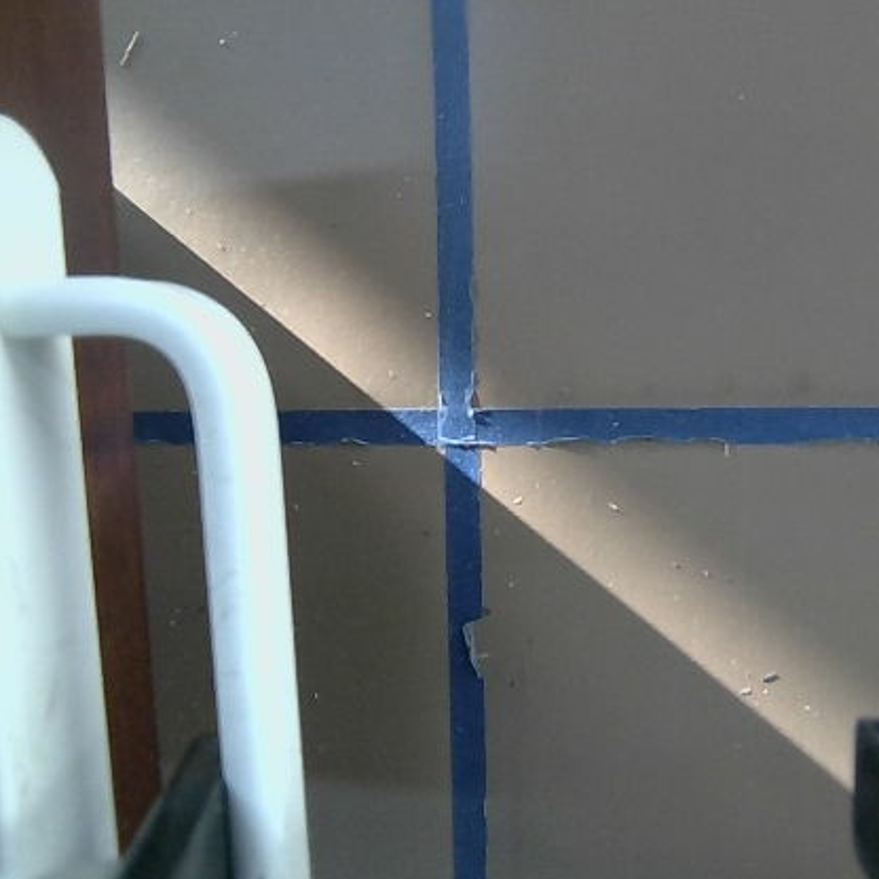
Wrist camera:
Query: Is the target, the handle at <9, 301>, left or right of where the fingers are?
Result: Left
